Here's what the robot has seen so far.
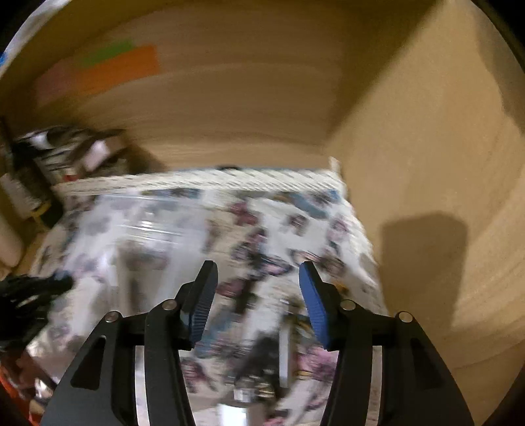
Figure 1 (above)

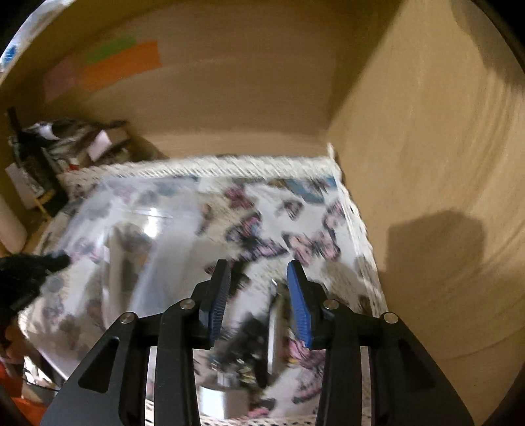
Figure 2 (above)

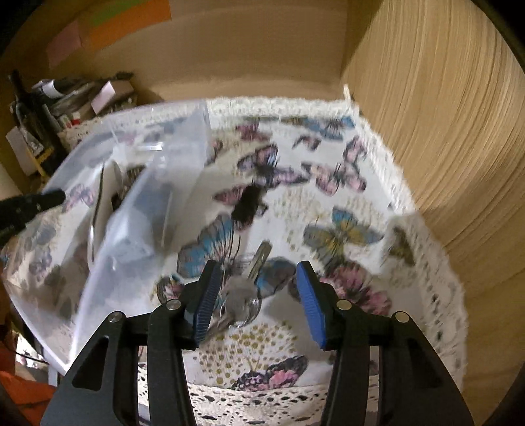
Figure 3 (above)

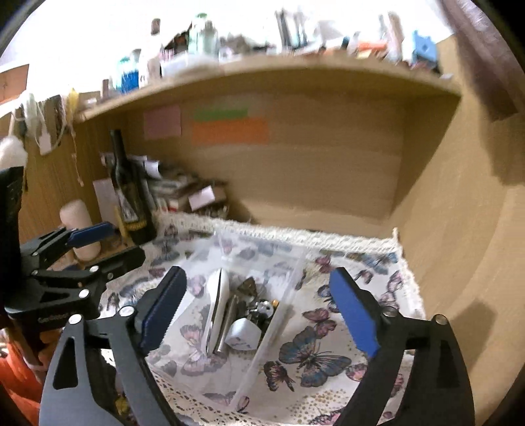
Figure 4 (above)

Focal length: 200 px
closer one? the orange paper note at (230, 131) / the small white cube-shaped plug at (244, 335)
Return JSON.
{"value": "small white cube-shaped plug"}
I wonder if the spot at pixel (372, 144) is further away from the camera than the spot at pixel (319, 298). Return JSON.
{"value": true}
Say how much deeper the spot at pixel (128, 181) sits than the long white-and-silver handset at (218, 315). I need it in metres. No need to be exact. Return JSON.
{"value_m": 0.14}
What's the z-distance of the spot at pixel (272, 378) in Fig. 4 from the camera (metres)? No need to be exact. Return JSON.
{"value_m": 0.19}
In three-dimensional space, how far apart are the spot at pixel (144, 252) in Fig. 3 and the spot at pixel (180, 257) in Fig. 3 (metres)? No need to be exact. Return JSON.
{"value_m": 0.03}
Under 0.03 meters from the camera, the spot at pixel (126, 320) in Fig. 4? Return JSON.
{"value": false}
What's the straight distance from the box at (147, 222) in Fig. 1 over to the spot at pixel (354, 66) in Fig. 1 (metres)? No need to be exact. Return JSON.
{"value_m": 0.41}
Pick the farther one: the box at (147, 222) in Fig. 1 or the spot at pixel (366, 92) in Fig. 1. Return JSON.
{"value": "box at (147, 222) in Fig. 1"}
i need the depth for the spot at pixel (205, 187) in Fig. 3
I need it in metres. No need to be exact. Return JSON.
{"value_m": 0.21}
